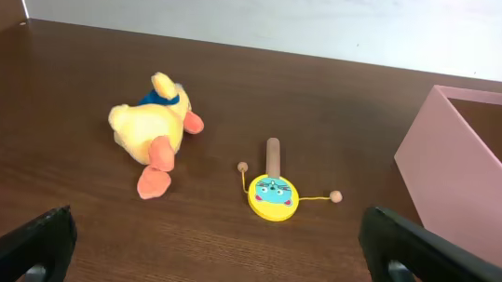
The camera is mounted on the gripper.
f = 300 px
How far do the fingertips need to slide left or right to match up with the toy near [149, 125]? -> It's 7.1 centimeters left.
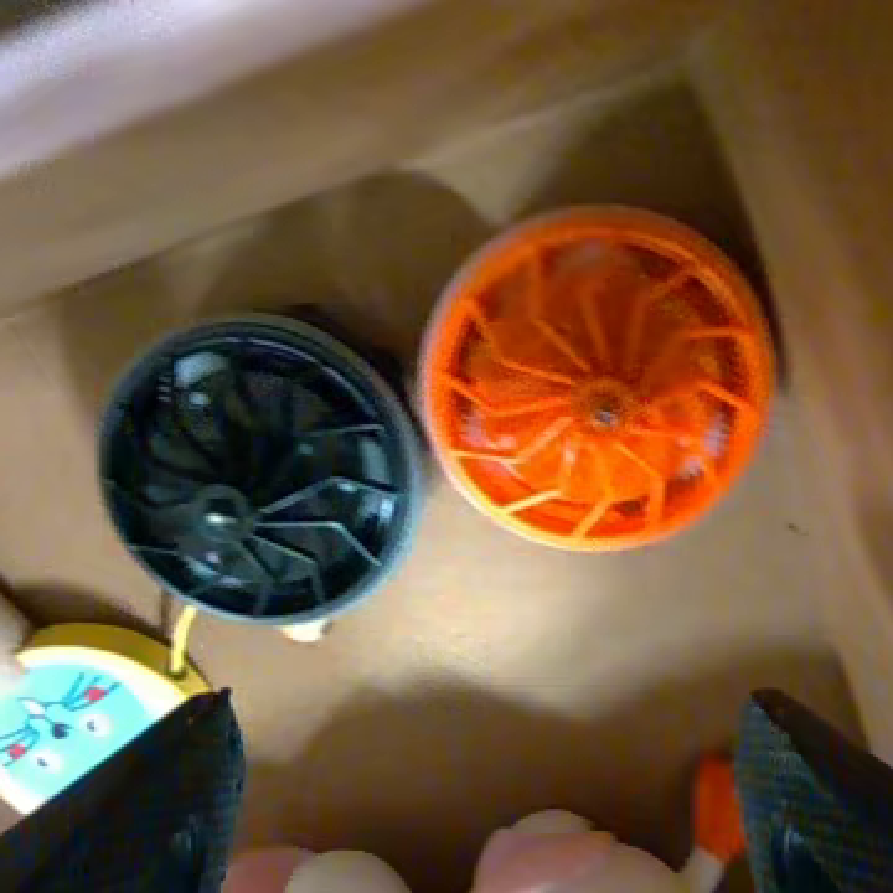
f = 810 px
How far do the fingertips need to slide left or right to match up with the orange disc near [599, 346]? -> It's 1.7 centimeters right.
